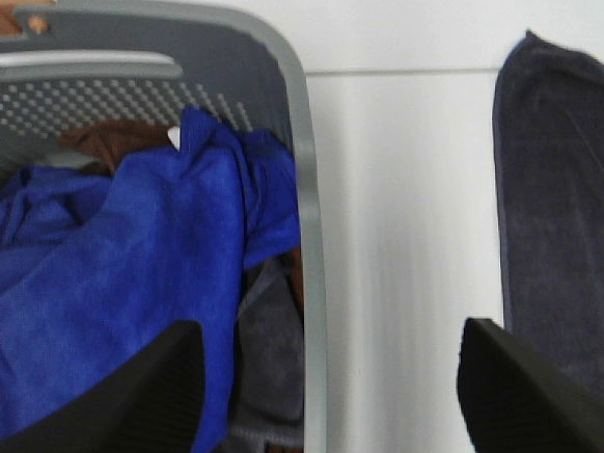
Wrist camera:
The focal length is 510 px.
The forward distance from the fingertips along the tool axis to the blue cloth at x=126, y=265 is 0.18 m.
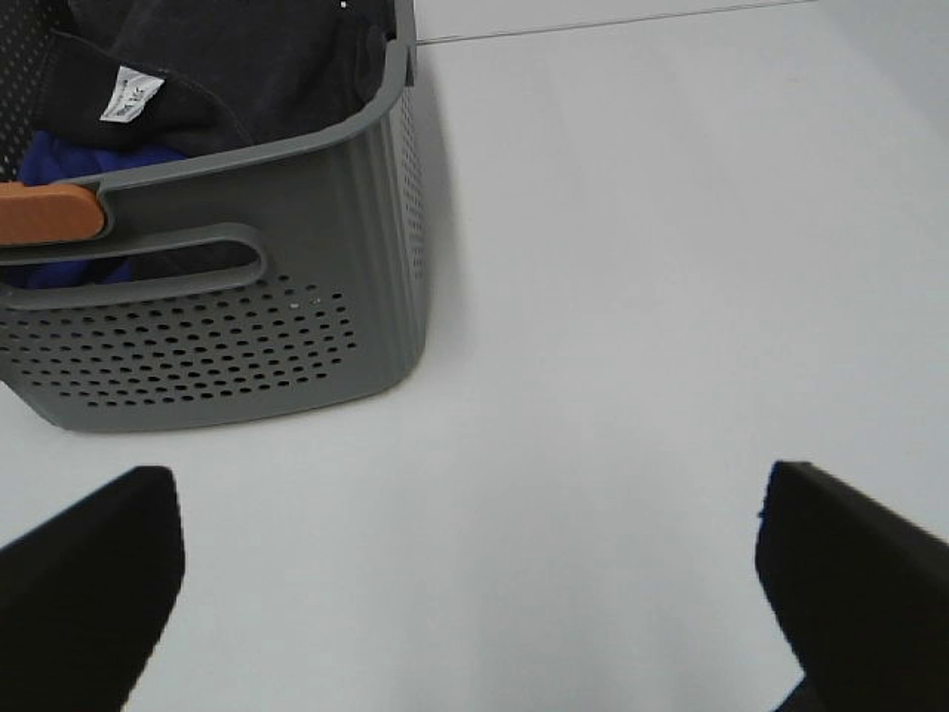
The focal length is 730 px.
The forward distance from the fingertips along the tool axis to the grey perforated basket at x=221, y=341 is 0.24 m.
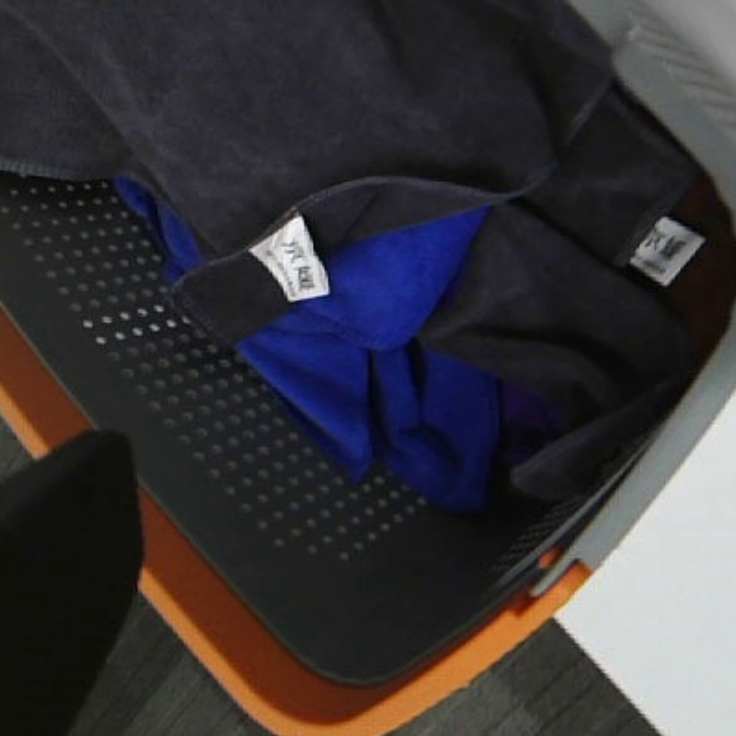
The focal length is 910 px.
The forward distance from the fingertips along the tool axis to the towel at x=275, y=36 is 0.29 m.
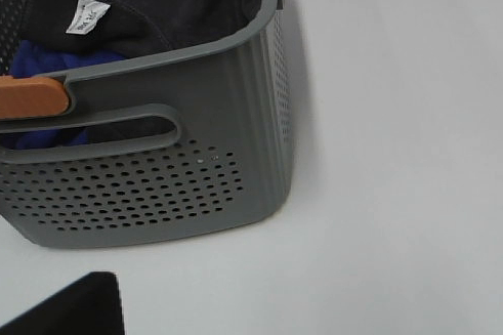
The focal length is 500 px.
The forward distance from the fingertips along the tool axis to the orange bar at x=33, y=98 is 0.18 m.
